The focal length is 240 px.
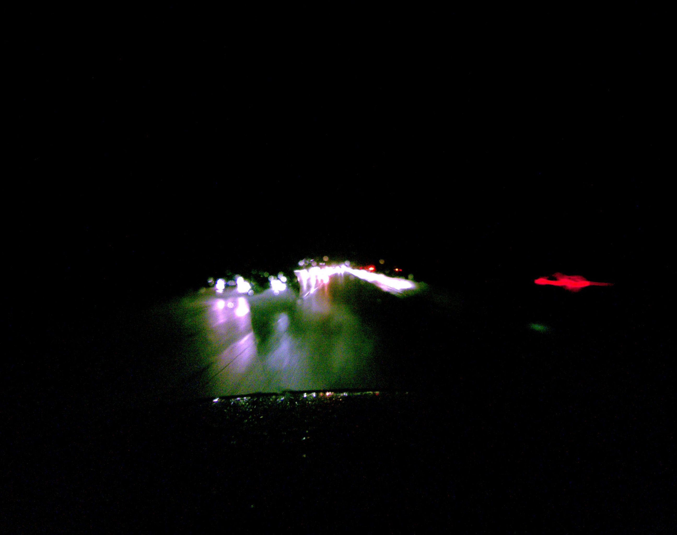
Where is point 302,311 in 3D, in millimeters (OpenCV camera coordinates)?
(-1481, 1624, 9370)

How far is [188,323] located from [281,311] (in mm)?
3146

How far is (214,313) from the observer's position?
939cm

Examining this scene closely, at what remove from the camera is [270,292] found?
32.7 ft

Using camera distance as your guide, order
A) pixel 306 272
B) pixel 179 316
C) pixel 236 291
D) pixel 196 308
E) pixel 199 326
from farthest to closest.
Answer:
1. pixel 306 272
2. pixel 236 291
3. pixel 196 308
4. pixel 179 316
5. pixel 199 326

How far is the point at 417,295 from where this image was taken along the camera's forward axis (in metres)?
9.17

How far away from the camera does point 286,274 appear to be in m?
11.9

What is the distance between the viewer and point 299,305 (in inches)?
423

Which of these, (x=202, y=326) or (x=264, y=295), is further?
(x=264, y=295)

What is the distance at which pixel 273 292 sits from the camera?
10026 mm

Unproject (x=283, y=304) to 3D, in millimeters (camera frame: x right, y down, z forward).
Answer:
(-2568, 1586, 10834)

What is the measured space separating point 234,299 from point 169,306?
3.22 m

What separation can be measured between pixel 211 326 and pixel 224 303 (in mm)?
5109

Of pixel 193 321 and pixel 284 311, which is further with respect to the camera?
pixel 284 311

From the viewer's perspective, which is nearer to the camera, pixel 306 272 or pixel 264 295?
pixel 264 295

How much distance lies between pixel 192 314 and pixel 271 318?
3772mm

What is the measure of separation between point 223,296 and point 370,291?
905cm

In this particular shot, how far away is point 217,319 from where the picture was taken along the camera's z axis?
334 inches

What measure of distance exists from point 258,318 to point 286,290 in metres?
2.25

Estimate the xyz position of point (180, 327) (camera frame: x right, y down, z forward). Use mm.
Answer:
(-4875, 1748, 7268)

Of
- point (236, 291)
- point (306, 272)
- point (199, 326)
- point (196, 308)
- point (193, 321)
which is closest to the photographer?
point (199, 326)

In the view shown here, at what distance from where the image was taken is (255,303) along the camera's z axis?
9822 millimetres

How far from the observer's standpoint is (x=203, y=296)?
15583 millimetres
